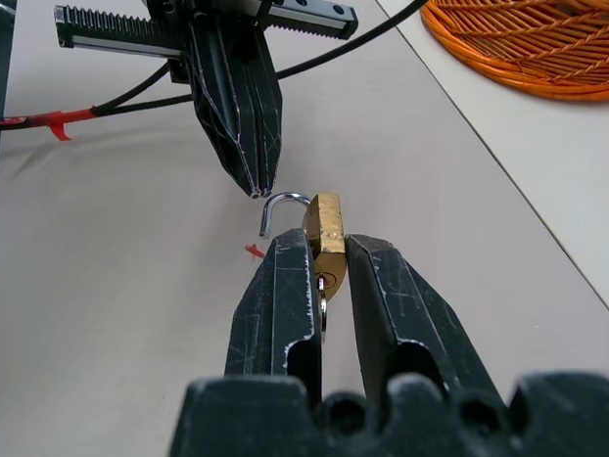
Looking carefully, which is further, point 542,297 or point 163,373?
point 542,297

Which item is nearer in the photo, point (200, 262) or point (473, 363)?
point (473, 363)

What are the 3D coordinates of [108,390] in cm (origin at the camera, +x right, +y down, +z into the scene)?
(-10.3, 8.6, 20.1)

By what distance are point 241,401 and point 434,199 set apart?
263 mm

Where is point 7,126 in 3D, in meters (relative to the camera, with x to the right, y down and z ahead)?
(-0.221, -0.076, 0.280)

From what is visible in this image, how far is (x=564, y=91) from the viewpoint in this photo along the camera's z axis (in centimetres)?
35.0

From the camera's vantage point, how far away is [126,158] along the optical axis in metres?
0.285

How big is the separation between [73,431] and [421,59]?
1.318ft

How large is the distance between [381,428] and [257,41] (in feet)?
0.465

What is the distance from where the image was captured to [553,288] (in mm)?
260

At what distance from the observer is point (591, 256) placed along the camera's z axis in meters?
0.276

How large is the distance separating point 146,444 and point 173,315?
0.067 m

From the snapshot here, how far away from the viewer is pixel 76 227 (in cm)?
25.1

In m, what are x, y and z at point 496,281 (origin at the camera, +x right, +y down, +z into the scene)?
(0.129, 0.035, 0.259)

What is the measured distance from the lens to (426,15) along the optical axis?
15.91 inches

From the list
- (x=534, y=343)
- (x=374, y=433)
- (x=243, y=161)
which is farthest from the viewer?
(x=534, y=343)

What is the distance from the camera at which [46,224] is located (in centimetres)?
24.9

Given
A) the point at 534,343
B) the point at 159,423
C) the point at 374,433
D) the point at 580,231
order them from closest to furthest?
1. the point at 374,433
2. the point at 159,423
3. the point at 534,343
4. the point at 580,231

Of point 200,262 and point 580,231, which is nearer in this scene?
point 200,262

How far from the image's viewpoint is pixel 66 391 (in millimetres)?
199

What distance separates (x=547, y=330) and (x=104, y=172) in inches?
12.52

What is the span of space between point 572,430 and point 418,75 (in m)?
0.365

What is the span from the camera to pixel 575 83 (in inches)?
13.86
